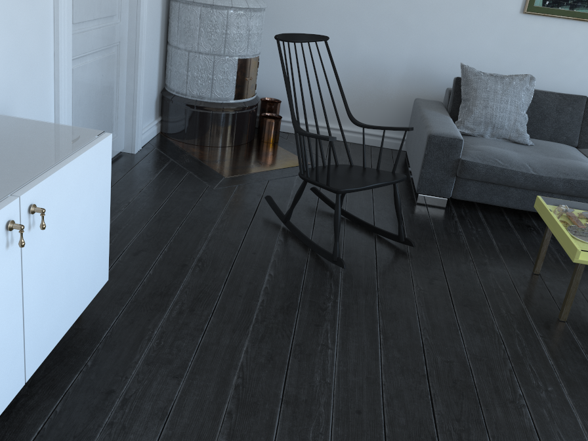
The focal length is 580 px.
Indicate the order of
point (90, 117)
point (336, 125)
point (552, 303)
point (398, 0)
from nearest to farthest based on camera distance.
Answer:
point (552, 303) < point (90, 117) < point (398, 0) < point (336, 125)

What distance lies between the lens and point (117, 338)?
7.20ft

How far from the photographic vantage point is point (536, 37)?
432 centimetres

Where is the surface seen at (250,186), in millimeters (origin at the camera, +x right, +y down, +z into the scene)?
(-278, -220, 3672)

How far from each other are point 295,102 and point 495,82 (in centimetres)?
164

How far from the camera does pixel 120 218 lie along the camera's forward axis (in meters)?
3.05

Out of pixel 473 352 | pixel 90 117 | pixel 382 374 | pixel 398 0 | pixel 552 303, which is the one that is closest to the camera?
pixel 382 374

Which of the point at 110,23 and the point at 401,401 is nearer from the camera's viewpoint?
the point at 401,401

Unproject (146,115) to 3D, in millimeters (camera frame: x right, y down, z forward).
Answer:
(-1060, -752, 4067)

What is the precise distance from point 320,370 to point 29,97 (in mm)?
1692

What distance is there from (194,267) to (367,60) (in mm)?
2570

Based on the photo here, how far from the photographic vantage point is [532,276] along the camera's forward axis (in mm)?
3078

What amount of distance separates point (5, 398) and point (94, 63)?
2.08 m

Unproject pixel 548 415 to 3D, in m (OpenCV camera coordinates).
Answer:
(0.90, 0.68, 2.15)

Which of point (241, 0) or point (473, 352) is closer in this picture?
point (473, 352)

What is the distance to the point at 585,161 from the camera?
3.80 meters

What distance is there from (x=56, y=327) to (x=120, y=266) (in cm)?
74

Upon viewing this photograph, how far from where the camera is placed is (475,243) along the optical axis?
335cm

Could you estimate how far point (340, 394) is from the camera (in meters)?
2.10

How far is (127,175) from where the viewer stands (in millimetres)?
3568

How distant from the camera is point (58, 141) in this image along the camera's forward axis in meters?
9.66

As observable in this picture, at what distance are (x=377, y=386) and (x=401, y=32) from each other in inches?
122

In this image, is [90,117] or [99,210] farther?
[90,117]
